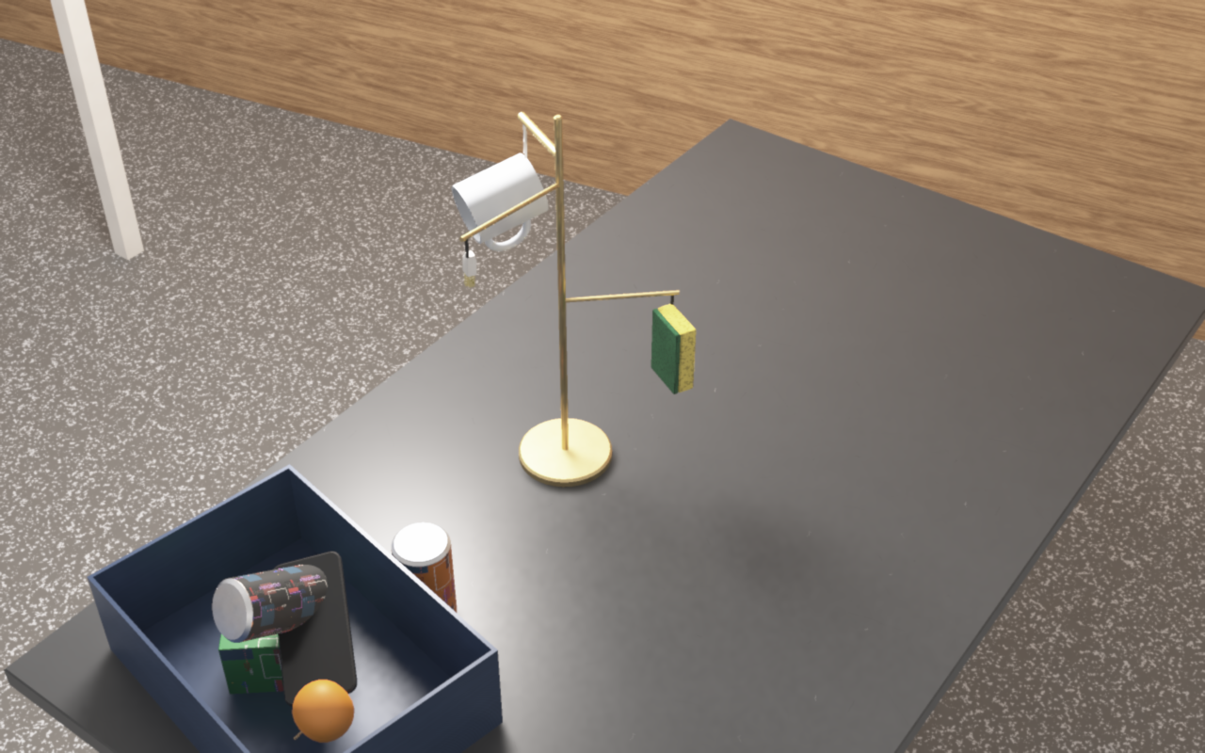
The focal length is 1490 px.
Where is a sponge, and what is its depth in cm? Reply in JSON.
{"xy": [673, 348], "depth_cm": 174.0}
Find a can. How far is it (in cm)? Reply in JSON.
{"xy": [267, 601], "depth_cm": 151.6}
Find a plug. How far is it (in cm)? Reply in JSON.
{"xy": [470, 269], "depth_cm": 155.7}
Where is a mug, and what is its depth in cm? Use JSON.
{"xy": [499, 198], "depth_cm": 171.5}
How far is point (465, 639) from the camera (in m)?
1.57
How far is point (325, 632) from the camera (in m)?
1.55
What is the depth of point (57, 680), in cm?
165.3
